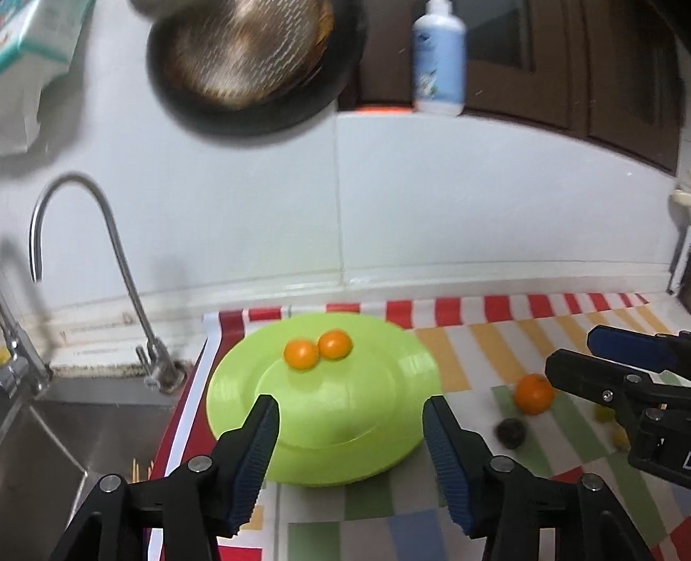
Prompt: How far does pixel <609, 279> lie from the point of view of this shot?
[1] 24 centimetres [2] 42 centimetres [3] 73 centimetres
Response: [2] 42 centimetres

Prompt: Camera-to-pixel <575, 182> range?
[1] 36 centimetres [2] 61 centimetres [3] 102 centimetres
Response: [1] 36 centimetres

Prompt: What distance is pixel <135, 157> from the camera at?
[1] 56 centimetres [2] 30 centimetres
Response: [2] 30 centimetres

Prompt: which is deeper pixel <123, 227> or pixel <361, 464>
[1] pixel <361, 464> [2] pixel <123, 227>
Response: [2] pixel <123, 227>

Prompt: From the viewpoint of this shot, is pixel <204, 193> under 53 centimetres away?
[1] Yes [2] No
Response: [1] Yes

